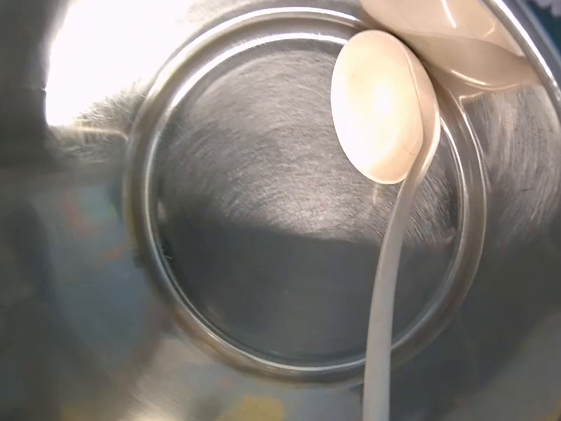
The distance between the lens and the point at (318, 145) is 0.296 meters.
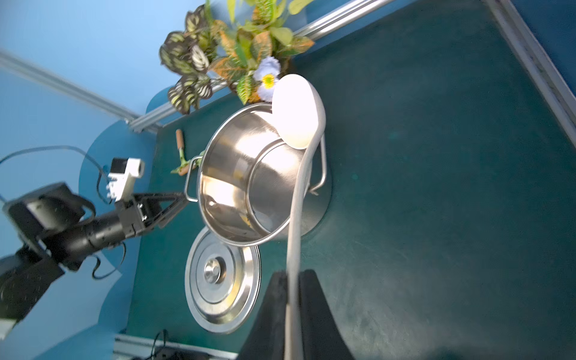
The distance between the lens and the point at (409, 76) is 0.472 meters.
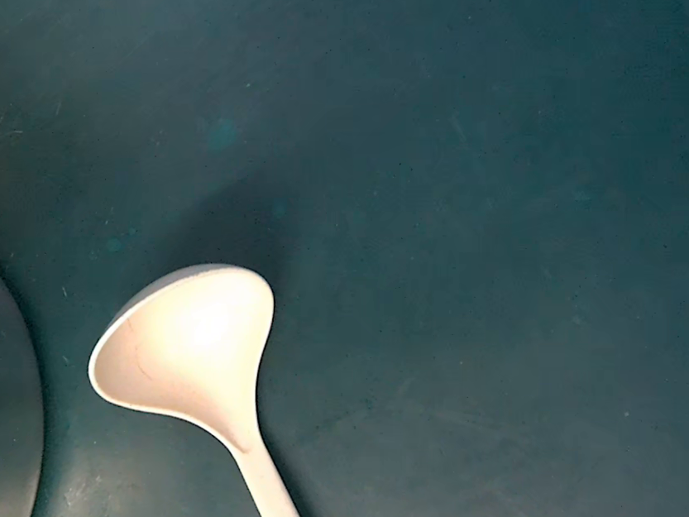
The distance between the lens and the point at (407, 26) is 0.316 meters.
